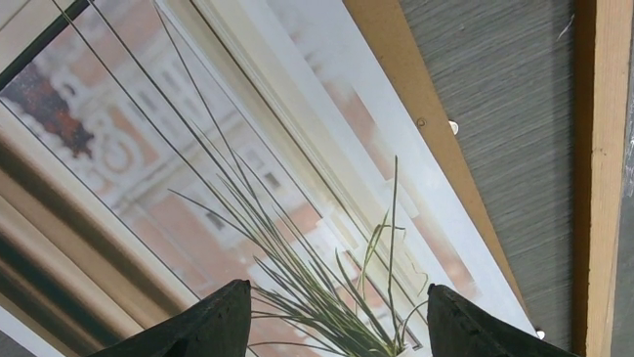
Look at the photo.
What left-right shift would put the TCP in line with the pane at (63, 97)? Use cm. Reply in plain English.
Best guess: 13.8 cm to the left.

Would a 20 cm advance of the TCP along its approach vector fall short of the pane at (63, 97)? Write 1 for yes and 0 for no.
0

